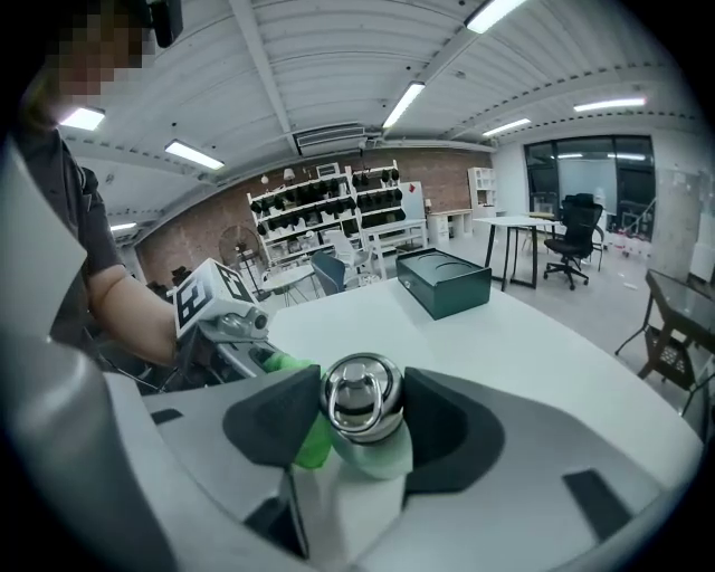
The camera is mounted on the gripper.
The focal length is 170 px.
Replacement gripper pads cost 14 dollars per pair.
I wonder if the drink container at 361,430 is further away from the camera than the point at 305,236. No
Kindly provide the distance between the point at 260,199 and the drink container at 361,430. 372 centimetres
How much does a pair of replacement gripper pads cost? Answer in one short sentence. A pair of replacement gripper pads costs 14 dollars.
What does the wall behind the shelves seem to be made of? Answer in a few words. Reddish-brown brick
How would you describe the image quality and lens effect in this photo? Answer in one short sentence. The photo has strong fisheye distortion with dark corners, and the room is lit by ceiling strip lights.
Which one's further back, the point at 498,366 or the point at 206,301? The point at 498,366
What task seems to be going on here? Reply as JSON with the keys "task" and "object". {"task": "gripping an object above a white table", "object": "bottle with a metal cap and a ring on top"}
